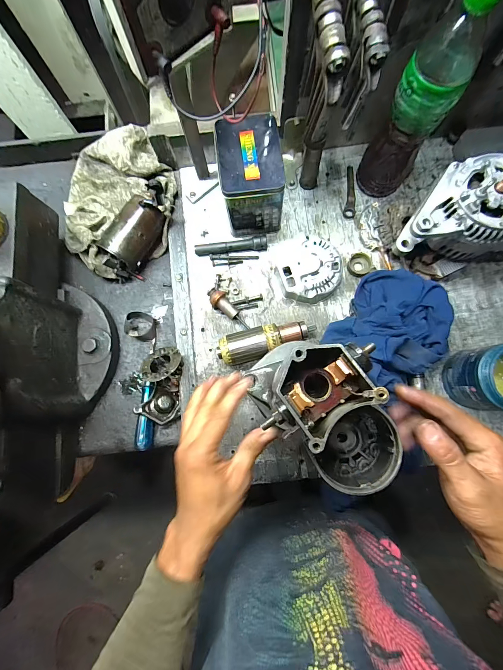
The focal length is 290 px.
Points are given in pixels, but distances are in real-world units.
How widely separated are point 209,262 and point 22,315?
0.29 metres

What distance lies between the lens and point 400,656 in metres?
0.23

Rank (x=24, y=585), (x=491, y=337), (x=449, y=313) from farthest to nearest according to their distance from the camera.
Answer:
(x=24, y=585) → (x=491, y=337) → (x=449, y=313)

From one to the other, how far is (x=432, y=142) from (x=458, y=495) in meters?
0.61

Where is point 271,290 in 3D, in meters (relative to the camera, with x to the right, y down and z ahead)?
(0.035, -0.078, 0.518)

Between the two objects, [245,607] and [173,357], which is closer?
[245,607]

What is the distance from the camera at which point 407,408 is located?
311mm

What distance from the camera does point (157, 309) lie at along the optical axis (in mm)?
550

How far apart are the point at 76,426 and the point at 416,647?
1.680 feet

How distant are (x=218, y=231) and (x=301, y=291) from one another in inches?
7.77

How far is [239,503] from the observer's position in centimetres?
29.6

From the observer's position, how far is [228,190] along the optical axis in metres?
0.42

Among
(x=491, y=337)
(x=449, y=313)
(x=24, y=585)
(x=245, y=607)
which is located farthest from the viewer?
(x=24, y=585)

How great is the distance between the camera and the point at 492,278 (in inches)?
20.03

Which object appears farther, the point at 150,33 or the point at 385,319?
the point at 385,319

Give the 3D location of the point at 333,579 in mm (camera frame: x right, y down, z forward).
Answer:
(79, 234, 281)

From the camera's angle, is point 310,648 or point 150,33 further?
point 150,33

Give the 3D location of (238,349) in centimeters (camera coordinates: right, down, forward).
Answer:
(-2.0, 2.2, 45.6)

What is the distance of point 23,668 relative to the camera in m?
1.43

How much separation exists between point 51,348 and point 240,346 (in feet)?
0.92

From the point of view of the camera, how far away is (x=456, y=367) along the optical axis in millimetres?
449

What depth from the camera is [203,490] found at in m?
0.28

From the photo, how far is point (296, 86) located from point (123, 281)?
0.43m
